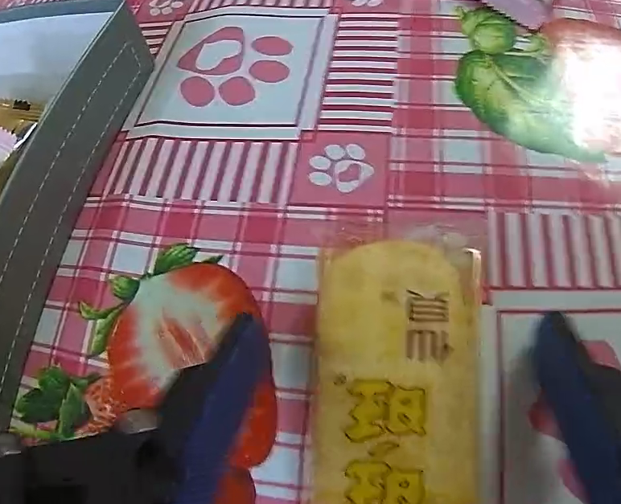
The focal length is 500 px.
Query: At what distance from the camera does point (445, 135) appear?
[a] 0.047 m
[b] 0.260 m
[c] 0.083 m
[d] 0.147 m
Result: d
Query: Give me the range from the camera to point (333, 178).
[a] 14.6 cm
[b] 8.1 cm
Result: a
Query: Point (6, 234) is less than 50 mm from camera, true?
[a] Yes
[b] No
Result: b
